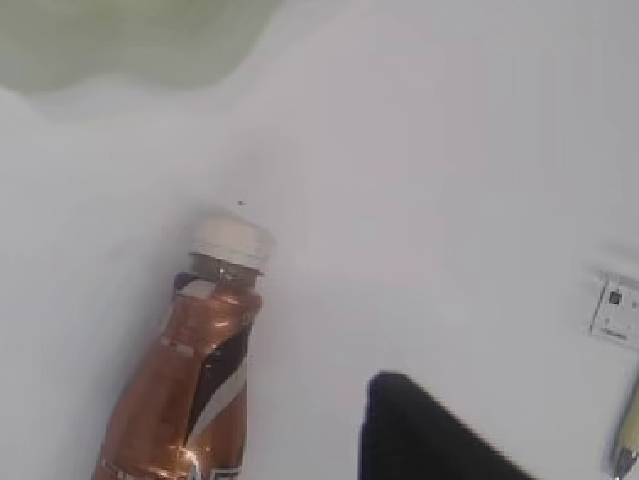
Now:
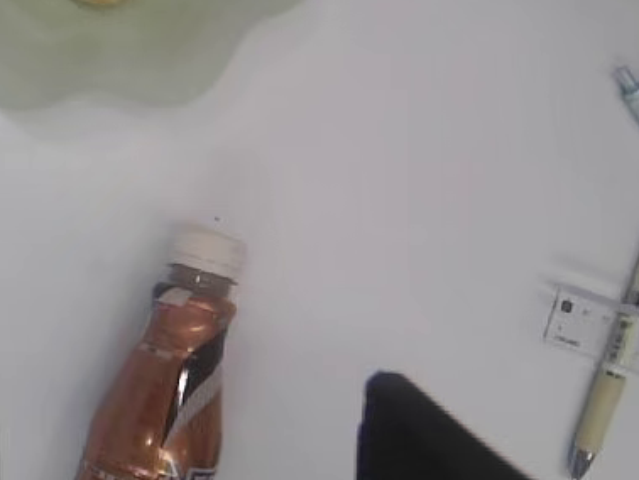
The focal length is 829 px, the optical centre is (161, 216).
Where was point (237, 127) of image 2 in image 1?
[265, 105]
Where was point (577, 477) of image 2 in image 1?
[620, 475]
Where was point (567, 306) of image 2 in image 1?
[615, 298]
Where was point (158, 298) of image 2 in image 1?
[179, 290]
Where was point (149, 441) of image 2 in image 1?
[170, 441]
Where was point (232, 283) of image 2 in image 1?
[258, 273]
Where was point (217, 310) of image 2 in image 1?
[242, 303]
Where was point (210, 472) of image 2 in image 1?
[234, 472]
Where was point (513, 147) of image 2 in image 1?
[561, 127]
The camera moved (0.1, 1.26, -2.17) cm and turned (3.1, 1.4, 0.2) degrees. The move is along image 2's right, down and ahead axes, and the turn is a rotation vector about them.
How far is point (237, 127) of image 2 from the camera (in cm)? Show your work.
Same point in image 1: (265, 105)
Lens distortion: small
Without the rotation = (265, 105) rotated by (-3.1, -1.4, -0.2) degrees = (244, 150)
Parallax in y = 150 - 127 = 23 px
Pixels from centre = 150 - 216 = -66 px
Depth = (focal length * move down - pixels from centre * move ahead) / parallax = (829 * 1.26 - (-66) * (-2.17)) / 23 = (1044.54 - 143.22) / 23 = 901.32 / 23 = 39.2 cm
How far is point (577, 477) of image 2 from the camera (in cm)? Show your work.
Same point in image 1: (620, 475)
Lens distortion: small
Without the rotation = (620, 475) rotated by (-3.1, -1.4, -0.2) degrees = (603, 520)
Parallax in y = 520 - 477 = 43 px
Pixels from centre = 520 - 216 = 304 px
Depth = (focal length * move down - pixels from centre * move ahead) / parallax = (829 * 1.26 - 304 * (-2.17)) / 43 = (1044.54 - (-659.68)) / 43 = 1704.22 / 43 = 39.6 cm
